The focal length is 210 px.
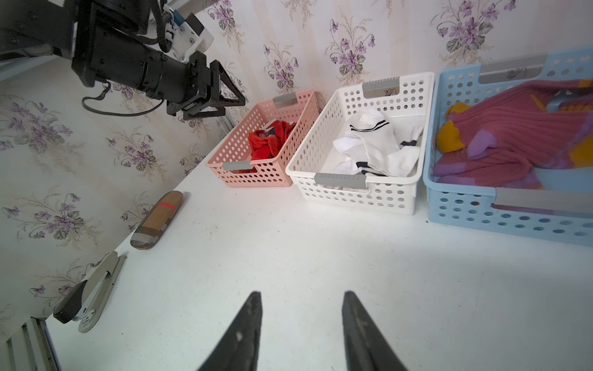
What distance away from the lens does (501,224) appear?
245mm

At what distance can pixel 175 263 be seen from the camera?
427mm

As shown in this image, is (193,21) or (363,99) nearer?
(193,21)

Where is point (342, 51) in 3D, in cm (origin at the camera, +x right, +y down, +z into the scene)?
(11.1, -31.2, 52.3)

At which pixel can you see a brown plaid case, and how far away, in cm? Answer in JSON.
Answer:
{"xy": [156, 220], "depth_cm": 51.1}

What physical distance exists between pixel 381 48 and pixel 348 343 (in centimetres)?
55.9

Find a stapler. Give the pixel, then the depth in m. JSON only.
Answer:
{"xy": [90, 296], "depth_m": 0.411}

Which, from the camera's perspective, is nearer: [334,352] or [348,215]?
[334,352]

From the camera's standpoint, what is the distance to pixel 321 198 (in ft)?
1.257

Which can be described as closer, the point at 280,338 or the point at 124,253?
the point at 280,338

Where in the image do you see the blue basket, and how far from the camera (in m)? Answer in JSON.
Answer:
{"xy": [465, 215], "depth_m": 0.258}

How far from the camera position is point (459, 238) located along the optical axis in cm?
27.1

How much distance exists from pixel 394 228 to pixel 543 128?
0.691ft

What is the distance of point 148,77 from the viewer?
0.886 feet

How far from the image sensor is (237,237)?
0.414 metres

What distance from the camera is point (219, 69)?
33.1 centimetres

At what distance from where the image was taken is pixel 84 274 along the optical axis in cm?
55.1

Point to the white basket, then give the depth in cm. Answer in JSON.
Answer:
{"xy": [352, 195], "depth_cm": 33.1}

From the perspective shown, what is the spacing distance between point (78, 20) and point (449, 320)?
0.488 m

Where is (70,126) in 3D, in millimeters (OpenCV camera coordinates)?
(-567, -134, 515)

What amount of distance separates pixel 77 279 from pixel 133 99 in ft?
1.574
